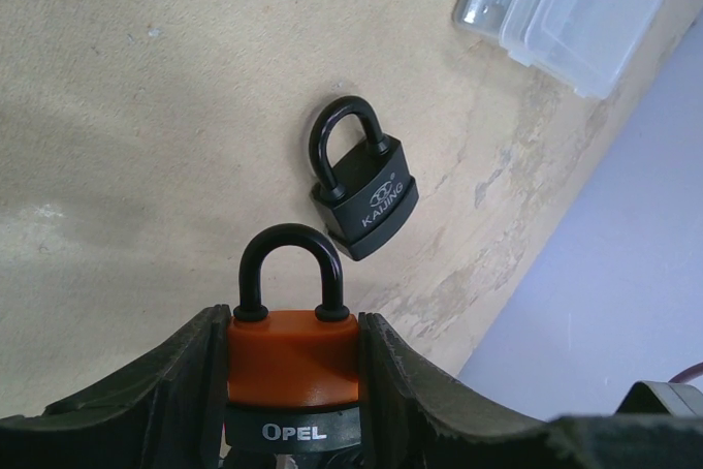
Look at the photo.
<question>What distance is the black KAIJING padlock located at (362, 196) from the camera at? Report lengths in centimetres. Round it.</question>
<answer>22 cm.</answer>
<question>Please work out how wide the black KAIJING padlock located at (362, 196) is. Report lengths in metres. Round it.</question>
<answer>0.05 m.</answer>
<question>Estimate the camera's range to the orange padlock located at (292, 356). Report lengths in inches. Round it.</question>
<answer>5 in.</answer>
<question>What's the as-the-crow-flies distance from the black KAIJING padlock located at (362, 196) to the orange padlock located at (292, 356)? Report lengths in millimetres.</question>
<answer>114 mm.</answer>
